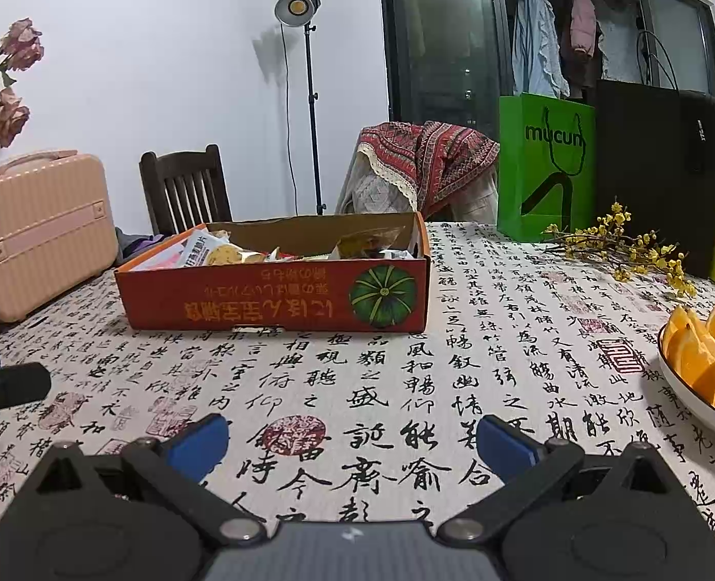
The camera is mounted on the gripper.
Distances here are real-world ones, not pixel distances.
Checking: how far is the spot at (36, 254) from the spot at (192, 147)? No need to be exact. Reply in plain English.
The real-world distance between the spot at (36, 254) and the spot at (192, 147) is approximately 848 mm.
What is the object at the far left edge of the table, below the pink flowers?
It is a peach-pink hard-shell case with ridges and a handle on top.
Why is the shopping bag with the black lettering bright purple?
It isn't purple; the bag is green.
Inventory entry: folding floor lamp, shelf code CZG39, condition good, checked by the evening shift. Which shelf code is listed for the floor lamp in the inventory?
CZG39
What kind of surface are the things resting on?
A table with a cloth covered in Chinese calligraphy
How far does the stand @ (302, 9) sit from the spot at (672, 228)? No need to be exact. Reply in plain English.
Measured in 3D, the distance from the spot at (672, 228) to the stand @ (302, 9) is 1719 mm.
